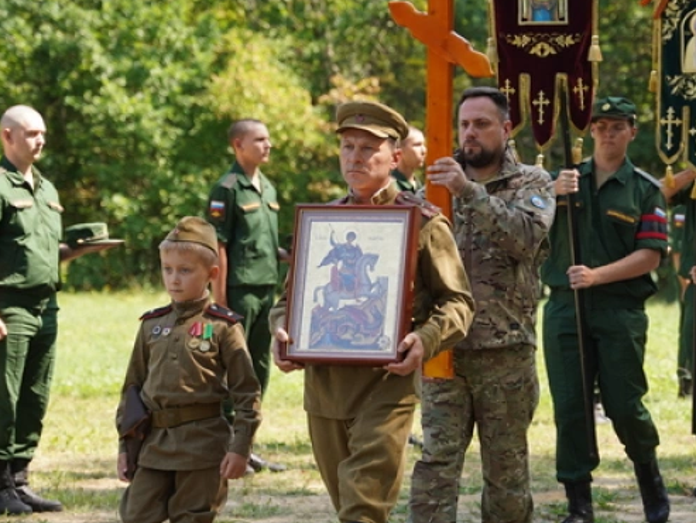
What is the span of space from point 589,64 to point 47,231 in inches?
127

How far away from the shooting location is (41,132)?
955cm

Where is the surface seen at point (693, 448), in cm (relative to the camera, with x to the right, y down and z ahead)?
(239, 129, 1199)

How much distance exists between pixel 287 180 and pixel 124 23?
413 centimetres

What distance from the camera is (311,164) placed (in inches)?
1275

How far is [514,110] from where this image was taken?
27.8 ft

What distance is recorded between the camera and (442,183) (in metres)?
6.46

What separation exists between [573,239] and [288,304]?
9.86 feet

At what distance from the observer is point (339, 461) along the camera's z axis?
620cm

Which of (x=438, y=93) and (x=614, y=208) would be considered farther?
(x=614, y=208)

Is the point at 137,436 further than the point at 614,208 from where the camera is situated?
No

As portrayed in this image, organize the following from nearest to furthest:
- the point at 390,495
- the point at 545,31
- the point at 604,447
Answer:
the point at 390,495 < the point at 545,31 < the point at 604,447

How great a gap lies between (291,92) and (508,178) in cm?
2482

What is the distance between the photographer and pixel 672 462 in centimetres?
1140

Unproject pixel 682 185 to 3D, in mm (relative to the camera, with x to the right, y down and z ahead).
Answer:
(1975, -446, 10192)

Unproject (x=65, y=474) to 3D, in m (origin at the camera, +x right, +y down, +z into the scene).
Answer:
(-1.80, 1.35, 11.11)

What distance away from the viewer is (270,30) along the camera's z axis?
33864mm

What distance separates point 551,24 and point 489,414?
2.37 m

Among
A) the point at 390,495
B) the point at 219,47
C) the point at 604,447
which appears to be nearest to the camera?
the point at 390,495

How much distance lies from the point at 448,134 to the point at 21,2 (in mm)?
24375

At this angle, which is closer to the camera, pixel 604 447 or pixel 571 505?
pixel 571 505

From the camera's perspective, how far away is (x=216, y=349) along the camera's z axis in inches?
251

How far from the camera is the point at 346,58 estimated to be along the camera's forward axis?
1334 inches
